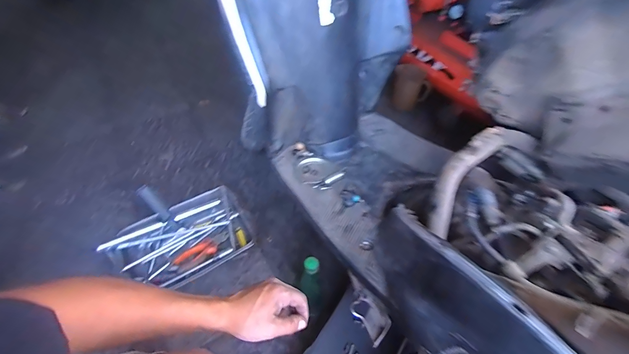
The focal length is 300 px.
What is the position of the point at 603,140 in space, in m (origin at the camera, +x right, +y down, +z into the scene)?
(0.373, -0.047, 0.384)

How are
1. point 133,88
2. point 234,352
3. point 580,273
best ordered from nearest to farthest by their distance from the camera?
point 580,273 < point 234,352 < point 133,88

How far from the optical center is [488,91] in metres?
0.476

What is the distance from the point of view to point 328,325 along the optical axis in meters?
0.735

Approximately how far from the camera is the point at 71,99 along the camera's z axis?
126.5 centimetres

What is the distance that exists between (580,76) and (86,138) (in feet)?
4.623

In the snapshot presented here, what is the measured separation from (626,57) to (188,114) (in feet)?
4.181

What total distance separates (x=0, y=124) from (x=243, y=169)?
42.07 inches

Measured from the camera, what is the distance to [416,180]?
26.99 inches

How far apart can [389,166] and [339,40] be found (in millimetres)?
324

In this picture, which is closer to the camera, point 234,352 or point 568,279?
point 568,279

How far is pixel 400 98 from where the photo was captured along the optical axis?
3.913ft

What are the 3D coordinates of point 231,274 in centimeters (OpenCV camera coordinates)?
(-22.7, 26.7, 81.3)

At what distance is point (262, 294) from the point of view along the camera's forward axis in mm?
424

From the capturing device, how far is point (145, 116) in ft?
4.038

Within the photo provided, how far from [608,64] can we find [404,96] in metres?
0.851

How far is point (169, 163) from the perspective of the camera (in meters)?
1.062

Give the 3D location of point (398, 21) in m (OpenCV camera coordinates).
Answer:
(0.190, -0.352, 0.670)

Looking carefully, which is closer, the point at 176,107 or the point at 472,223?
the point at 472,223

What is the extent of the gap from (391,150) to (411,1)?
0.720 m

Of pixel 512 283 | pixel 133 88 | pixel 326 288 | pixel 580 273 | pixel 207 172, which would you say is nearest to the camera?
pixel 512 283

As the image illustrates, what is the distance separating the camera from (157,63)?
4.674 feet

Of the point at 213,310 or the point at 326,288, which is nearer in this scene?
the point at 213,310
